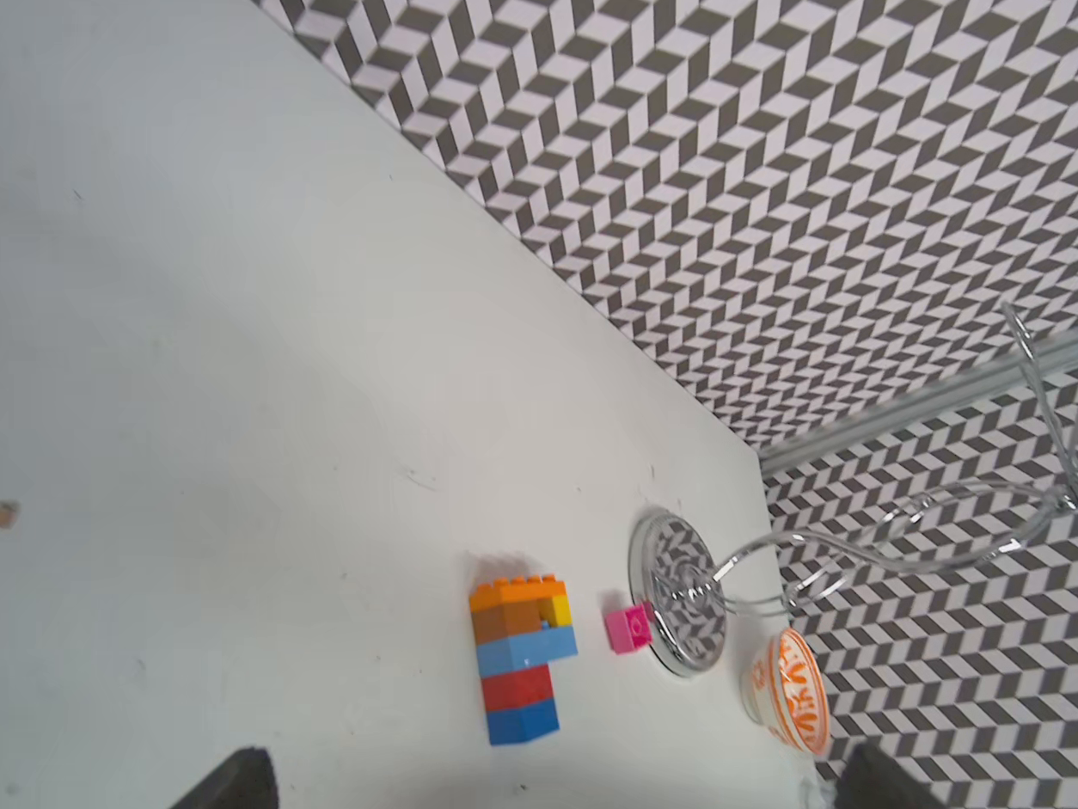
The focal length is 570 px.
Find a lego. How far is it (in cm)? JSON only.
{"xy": [513, 689], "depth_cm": 35.3}
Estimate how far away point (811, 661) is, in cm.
64.5
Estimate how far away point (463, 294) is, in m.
0.492
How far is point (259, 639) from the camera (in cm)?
28.2
